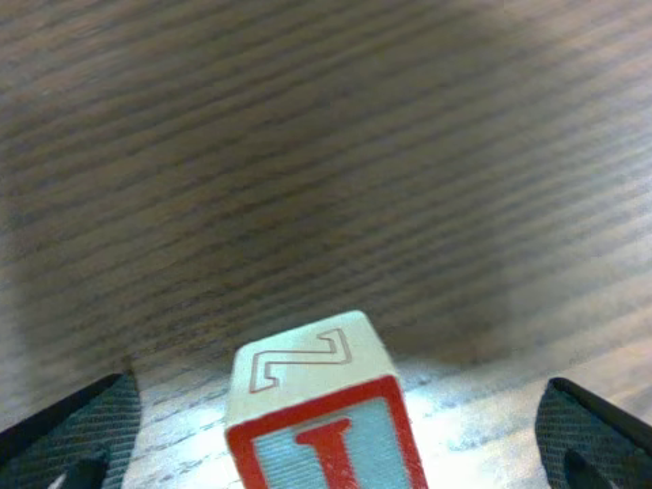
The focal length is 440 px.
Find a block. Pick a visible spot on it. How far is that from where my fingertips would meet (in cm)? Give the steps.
Where the fingertips would meet: at (329, 400), depth ≈ 9.5 cm
Block: at (319, 429), depth ≈ 6.9 cm
Ahead = object depth - fingertip depth = 6.9 - 9.5 = -2.6 cm
Right of the fingertips ≈ -0.1 cm
Down from the fingertips ≈ -0.5 cm
Distance = √(ahead² + right² + down²) = √((-2.6)² + (-0.1)² + (-0.5)²) = 2.6 cm
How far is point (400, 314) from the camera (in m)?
0.100
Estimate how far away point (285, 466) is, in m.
0.070
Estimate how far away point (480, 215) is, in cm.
9.8
